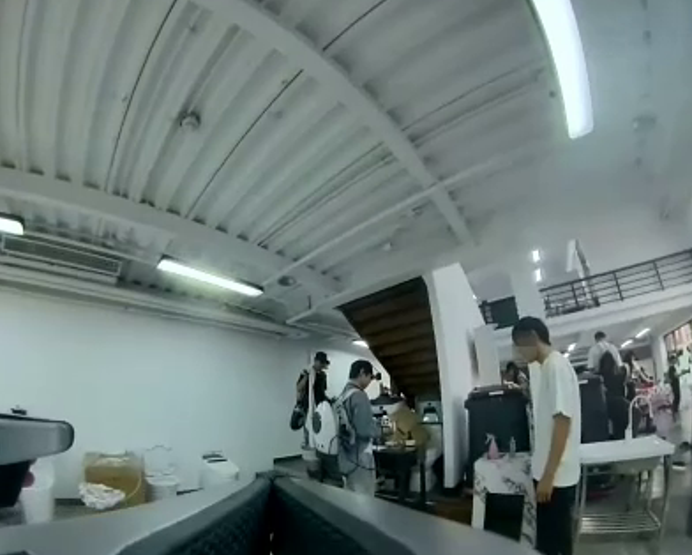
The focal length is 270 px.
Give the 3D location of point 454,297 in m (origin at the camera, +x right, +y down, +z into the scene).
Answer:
(1.422, 0.228, 3.523)

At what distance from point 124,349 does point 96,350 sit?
13.31 inches

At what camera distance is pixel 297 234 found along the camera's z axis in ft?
8.524

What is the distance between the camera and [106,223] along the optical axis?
1.817m

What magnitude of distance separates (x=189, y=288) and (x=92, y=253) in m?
1.404

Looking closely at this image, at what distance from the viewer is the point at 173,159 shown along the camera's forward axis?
1570 millimetres

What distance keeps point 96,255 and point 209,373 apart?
2102 mm

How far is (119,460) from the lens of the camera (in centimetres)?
150.7

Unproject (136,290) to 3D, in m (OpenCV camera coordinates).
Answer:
(-2.349, 0.047, 2.450)

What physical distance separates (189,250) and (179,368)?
1.581 m

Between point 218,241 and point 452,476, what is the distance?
3.159m

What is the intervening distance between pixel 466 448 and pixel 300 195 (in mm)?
3044

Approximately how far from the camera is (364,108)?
139.2 cm

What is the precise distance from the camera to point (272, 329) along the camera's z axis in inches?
152.49

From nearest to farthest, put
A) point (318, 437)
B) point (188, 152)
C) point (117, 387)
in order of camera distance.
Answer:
point (188, 152), point (318, 437), point (117, 387)

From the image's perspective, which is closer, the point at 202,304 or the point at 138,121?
the point at 138,121

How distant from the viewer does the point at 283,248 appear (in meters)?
2.755

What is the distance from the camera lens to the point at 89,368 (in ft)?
6.275

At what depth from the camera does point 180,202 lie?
1915mm

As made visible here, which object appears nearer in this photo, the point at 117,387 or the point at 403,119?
the point at 403,119

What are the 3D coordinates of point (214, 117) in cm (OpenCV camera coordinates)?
(-71.7, -99.6, 140.9)

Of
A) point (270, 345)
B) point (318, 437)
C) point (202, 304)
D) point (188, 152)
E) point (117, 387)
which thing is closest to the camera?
point (188, 152)

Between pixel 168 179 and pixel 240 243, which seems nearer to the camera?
pixel 168 179
